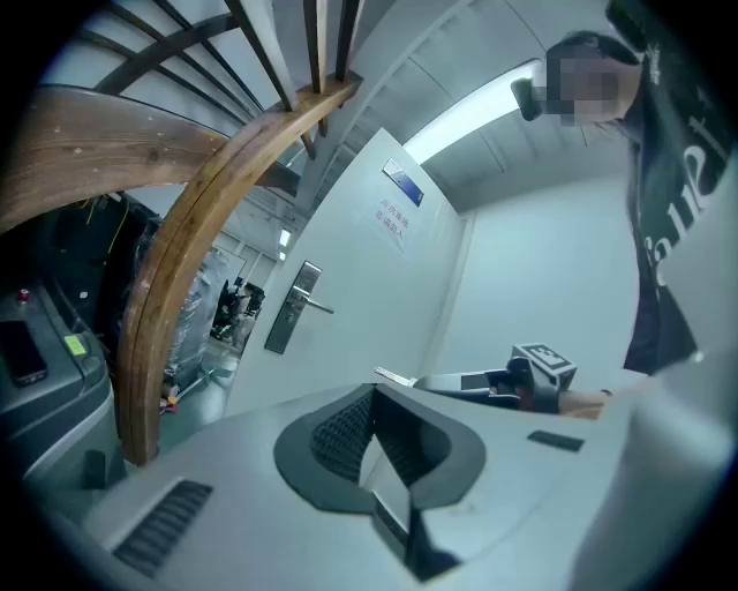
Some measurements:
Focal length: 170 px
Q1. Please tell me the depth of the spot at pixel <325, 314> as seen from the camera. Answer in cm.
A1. About 65.9cm

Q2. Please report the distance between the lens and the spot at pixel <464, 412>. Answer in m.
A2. About 0.064m

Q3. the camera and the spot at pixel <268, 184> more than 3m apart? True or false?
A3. False

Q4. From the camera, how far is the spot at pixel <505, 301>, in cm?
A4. About 77.2cm

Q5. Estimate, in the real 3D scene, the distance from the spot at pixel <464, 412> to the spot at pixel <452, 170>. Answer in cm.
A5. About 187.8cm

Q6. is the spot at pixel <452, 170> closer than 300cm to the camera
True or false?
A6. True

